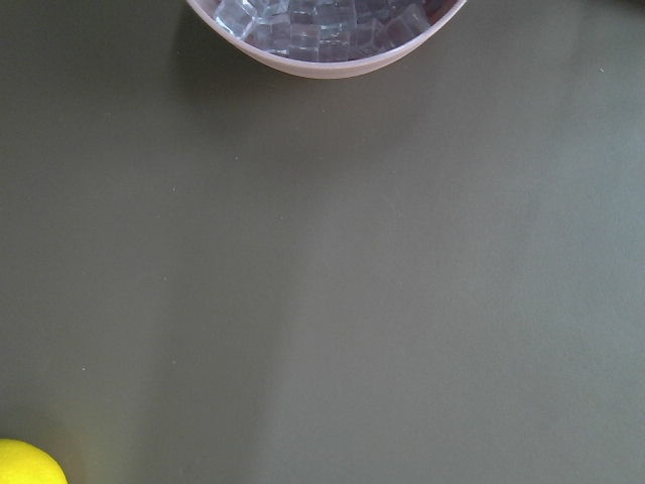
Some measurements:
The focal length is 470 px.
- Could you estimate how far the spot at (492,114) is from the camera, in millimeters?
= 358
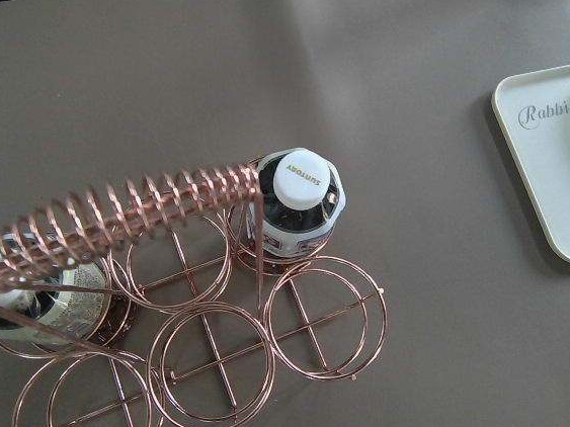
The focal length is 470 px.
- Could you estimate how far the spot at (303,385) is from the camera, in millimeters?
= 429
